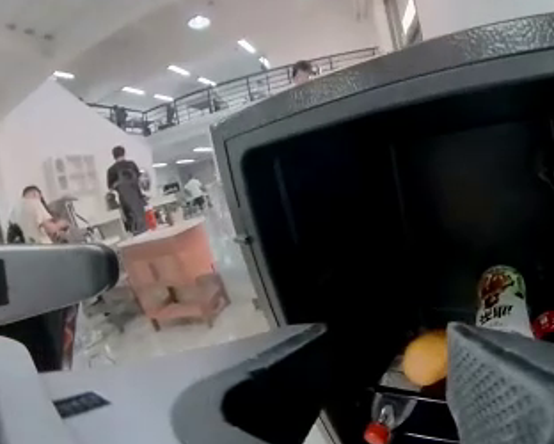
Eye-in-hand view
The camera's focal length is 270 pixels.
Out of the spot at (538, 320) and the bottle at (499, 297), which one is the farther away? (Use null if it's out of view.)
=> the bottle at (499, 297)
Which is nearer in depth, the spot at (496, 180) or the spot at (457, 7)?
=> the spot at (496, 180)
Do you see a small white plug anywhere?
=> nope
